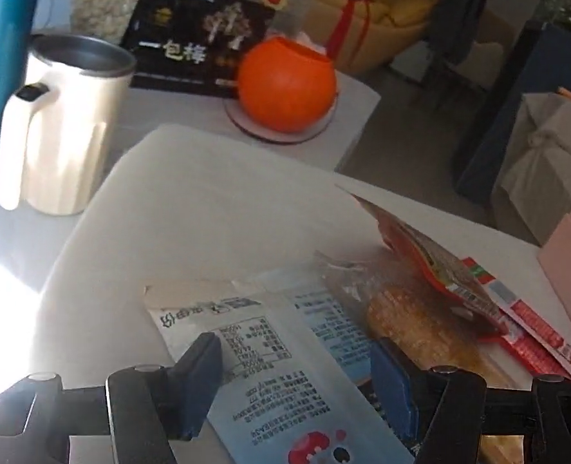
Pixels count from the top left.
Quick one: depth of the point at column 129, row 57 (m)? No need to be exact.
0.37 meters

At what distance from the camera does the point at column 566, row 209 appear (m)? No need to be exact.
1.24 meters

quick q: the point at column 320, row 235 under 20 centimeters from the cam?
no

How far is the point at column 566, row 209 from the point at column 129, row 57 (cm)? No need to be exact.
129 centimeters

